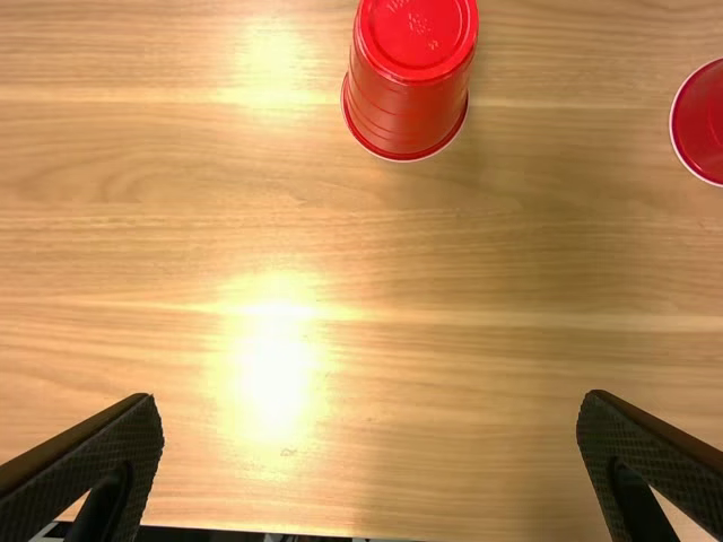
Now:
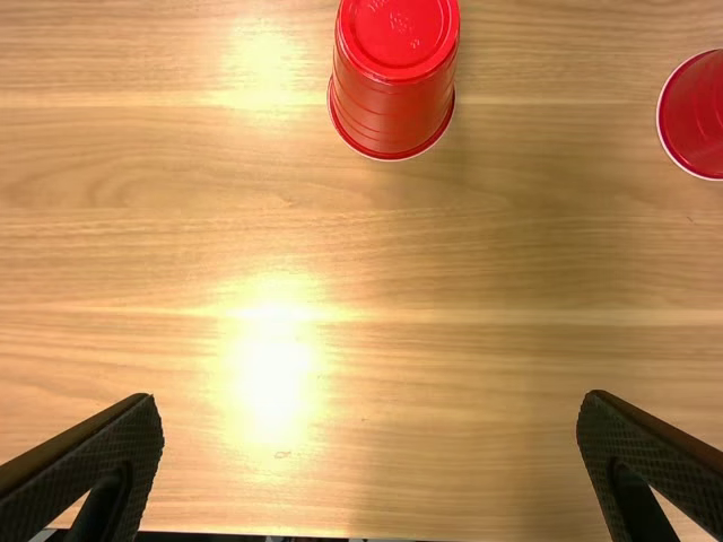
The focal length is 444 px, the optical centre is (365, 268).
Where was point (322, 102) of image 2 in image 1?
[336, 101]
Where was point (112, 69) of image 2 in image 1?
[127, 65]
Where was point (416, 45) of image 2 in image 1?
[434, 46]
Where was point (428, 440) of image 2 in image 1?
[434, 441]
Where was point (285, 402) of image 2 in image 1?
[292, 400]
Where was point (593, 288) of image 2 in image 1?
[602, 293]
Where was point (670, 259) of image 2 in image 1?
[680, 265]
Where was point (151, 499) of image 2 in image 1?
[156, 495]
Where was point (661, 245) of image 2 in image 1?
[671, 251]
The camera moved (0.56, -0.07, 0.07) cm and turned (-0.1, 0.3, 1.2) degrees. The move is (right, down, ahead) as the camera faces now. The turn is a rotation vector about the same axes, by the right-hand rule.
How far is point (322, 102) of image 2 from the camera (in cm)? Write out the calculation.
Match in image 1: (336, 101)
Lens distortion: small
Without the rotation = (336, 101) rotated by (0.1, -0.3, -1.2) degrees = (330, 101)
Shift in x = 330 - 322 = 8 px, too small to triangulate
Estimated depth ≈ 33.4 cm
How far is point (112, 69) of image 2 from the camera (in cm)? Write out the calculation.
Match in image 1: (127, 65)
Lens distortion: small
Without the rotation = (127, 65) rotated by (0.1, -0.3, -1.2) degrees = (120, 69)
Shift in x = 120 - 112 = 8 px, too small to triangulate
Estimated depth ≈ 33.6 cm
